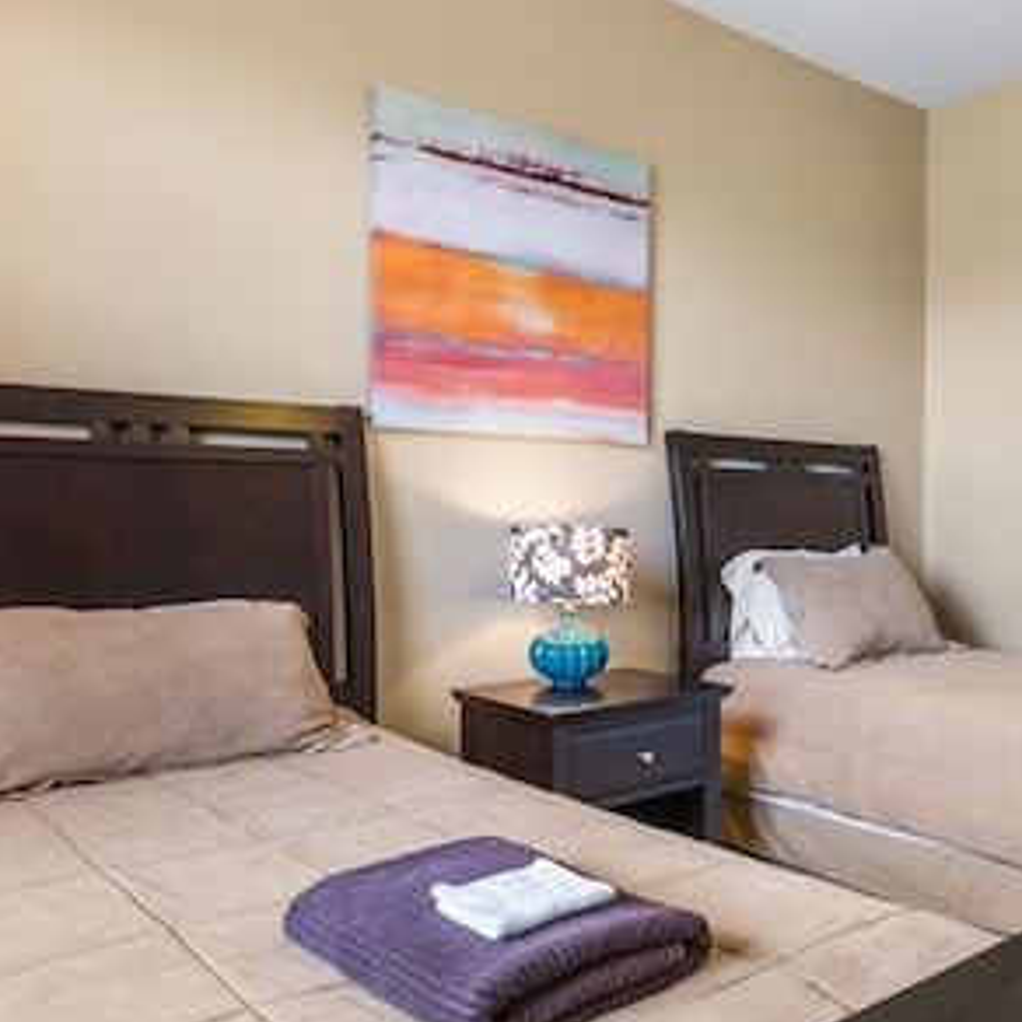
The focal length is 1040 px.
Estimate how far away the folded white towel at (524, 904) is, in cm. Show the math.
Opposite edges: (448, 920), (601, 880)
Physical size ≈ 17.7 cm
Apparent size = sqrt((601 - 448)^2 + (920 - 880)^2) = 158 px
Depth = focal length * physical size / apparent size = 1040 * 17.7 / 158 = 116.5 cm
